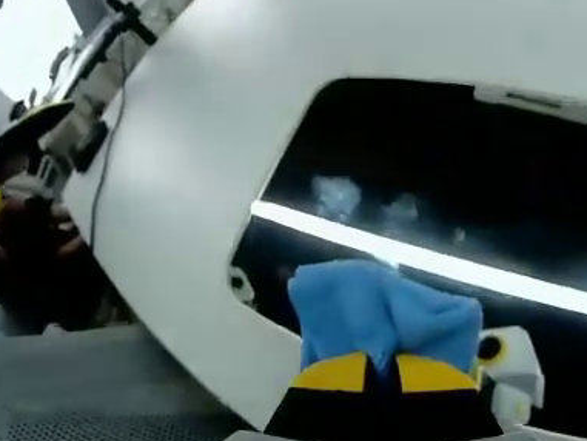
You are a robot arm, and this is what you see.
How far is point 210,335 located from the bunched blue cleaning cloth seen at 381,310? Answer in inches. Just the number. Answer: 4.7
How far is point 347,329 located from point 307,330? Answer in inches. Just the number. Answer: 0.8
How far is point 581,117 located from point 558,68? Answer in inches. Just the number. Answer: 1.7
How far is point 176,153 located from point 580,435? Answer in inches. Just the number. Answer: 14.0
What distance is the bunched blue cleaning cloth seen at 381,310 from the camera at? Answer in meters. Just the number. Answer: 0.115
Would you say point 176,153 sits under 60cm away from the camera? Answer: Yep.
